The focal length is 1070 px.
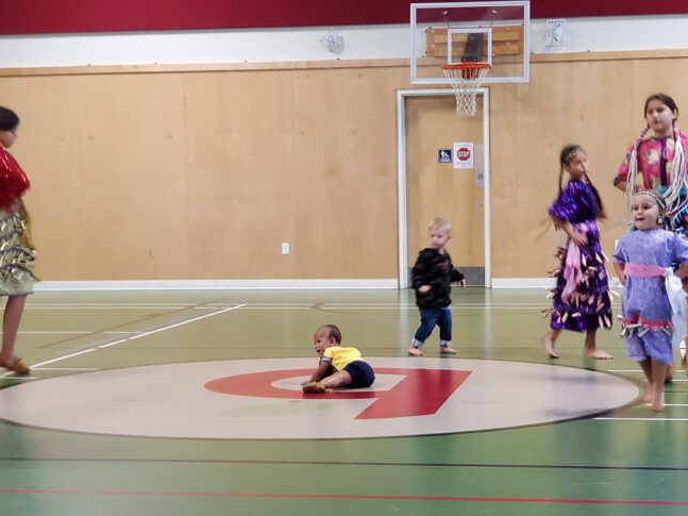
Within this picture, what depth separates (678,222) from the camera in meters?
6.02

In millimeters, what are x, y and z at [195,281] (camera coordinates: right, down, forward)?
(-2075, 326, 14971)

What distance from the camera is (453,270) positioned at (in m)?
7.49

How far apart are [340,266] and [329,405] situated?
9.28m

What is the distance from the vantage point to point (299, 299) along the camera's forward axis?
12.7m

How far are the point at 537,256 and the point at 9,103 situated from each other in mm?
7644

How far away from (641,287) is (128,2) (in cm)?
1106

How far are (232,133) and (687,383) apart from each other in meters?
9.69

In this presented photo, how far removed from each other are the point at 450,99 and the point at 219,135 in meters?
3.20

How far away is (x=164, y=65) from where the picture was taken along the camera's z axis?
14720 mm

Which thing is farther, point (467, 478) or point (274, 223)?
point (274, 223)

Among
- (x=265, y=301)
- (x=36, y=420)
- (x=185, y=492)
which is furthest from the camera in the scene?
(x=265, y=301)

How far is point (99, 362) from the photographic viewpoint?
23.8ft

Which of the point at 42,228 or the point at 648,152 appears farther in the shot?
the point at 42,228

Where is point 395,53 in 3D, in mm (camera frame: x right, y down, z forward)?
(682, -2723, 14211)

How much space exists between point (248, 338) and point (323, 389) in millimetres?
2934

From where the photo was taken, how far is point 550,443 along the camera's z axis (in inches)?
173

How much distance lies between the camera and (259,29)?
1449 cm

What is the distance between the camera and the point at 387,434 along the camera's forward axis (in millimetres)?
4598

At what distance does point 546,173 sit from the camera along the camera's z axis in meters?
14.0

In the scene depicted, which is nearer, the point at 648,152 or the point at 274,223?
the point at 648,152

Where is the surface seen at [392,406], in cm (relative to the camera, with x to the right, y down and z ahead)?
(24, 73, 526)

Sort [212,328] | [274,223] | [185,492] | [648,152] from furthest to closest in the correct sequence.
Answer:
[274,223], [212,328], [648,152], [185,492]
